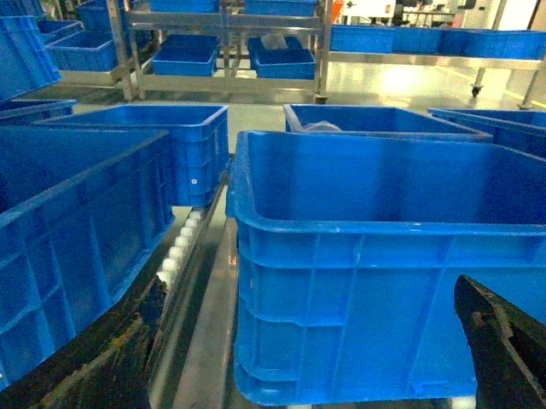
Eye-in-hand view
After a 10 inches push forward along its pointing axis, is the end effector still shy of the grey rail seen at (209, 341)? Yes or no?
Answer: No.
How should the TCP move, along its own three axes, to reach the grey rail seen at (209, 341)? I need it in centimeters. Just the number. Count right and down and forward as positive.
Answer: (-7.7, 21.0, 14.8)
